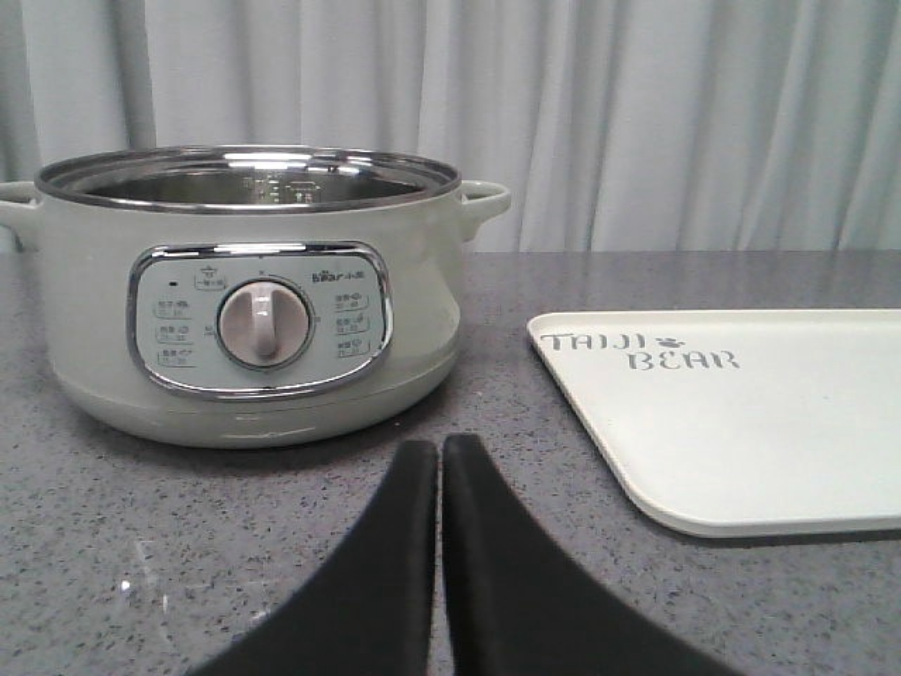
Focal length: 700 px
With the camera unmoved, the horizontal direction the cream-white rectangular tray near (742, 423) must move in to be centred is left.
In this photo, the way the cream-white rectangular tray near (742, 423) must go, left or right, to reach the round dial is left.
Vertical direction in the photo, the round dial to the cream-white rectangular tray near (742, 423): down.
